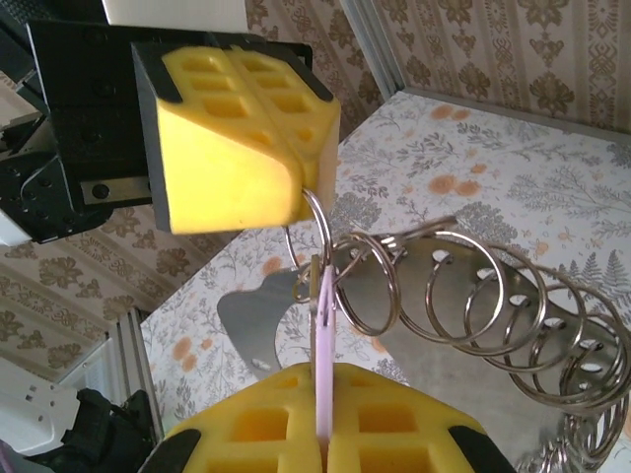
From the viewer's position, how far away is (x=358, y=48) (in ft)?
2.57

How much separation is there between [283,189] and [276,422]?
0.155ft

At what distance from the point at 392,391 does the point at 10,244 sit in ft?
0.84

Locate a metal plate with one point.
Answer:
(247, 315)

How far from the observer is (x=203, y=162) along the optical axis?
3.51 inches

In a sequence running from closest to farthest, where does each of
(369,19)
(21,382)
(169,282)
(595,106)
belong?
(21,382) → (595,106) → (369,19) → (169,282)

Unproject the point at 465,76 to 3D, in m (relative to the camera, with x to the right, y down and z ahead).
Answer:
(0.258, -0.280, 0.668)

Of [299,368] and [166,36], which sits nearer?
[299,368]

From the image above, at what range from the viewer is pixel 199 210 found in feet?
0.31

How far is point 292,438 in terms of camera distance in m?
0.06

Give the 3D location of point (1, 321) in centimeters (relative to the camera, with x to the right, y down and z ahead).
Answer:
(-56.8, 15.3, 68.2)

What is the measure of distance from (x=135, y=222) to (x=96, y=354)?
280 mm

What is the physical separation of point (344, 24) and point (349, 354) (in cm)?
62.1

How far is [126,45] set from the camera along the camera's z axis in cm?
12.5

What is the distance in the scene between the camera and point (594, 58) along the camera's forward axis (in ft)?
1.53

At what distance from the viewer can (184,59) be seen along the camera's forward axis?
0.11 metres

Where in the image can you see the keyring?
[322,222]

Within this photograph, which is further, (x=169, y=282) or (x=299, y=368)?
(x=169, y=282)

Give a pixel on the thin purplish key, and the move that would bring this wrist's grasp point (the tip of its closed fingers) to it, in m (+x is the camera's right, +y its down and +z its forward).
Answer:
[324, 366], offset (0.000, -0.014, -0.028)

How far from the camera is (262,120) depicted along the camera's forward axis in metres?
0.09
